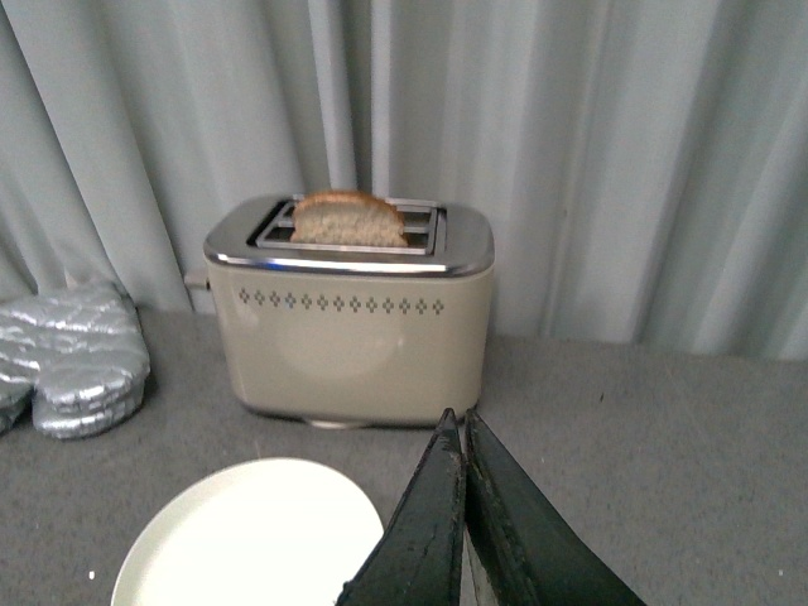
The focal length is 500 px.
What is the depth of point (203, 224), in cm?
62.8
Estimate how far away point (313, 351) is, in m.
0.434
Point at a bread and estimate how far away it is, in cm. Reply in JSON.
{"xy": [330, 217], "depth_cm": 40.9}
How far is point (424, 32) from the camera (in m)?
0.510
